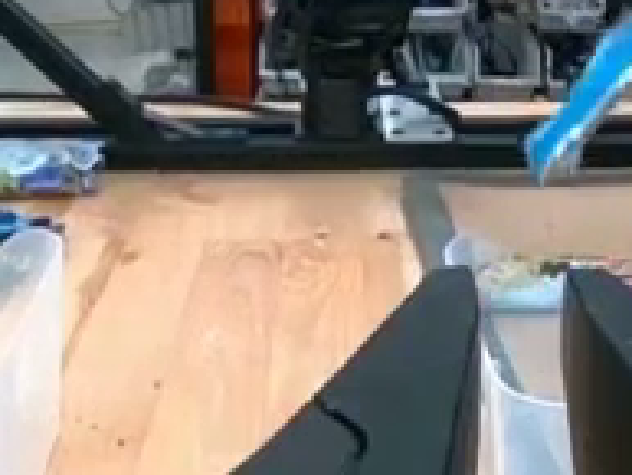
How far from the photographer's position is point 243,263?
61.9cm

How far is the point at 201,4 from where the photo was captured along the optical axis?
262.6 cm

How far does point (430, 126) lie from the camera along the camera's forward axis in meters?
0.790

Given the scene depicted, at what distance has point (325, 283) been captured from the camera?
593mm

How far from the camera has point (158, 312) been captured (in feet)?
1.853

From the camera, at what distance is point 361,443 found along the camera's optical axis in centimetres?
7.0

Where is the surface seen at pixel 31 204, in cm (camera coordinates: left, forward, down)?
(18.1, 70.6, -2.3)

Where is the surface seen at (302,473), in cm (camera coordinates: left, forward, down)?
(0.1, 6.7, 1.4)

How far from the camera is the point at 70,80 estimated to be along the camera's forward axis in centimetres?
76.2

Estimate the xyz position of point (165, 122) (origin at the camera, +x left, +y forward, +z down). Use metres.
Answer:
(0.108, 0.787, -0.085)

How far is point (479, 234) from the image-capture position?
0.653 meters

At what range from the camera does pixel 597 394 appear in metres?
0.089
